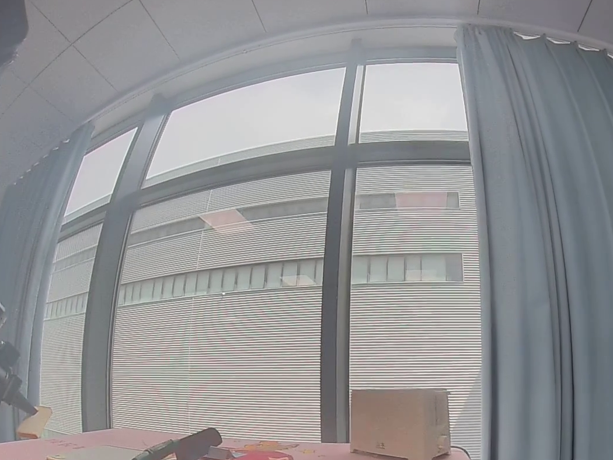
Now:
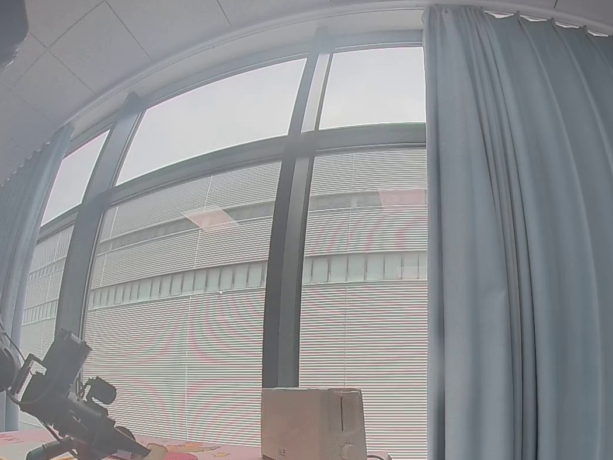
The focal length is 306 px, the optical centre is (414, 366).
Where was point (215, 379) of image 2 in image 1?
[264, 379]
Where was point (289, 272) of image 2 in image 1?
[342, 272]
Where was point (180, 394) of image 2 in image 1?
[225, 394]
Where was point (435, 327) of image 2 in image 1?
[488, 330]
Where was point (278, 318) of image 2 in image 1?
[333, 321]
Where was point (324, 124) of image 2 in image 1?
[363, 133]
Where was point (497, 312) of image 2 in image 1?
[543, 318]
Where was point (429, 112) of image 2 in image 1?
[471, 128]
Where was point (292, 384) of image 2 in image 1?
[346, 382]
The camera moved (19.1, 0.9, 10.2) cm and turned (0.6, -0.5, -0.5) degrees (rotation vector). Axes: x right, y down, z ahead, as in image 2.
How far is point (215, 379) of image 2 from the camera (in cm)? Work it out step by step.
Match in image 1: (264, 379)
Lens distortion: too large to triangulate
Depth by eye ≈ 114.6 cm
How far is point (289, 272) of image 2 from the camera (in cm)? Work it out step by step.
Match in image 1: (342, 272)
Lens distortion: too large to triangulate
Depth by eye ≈ 108.0 cm
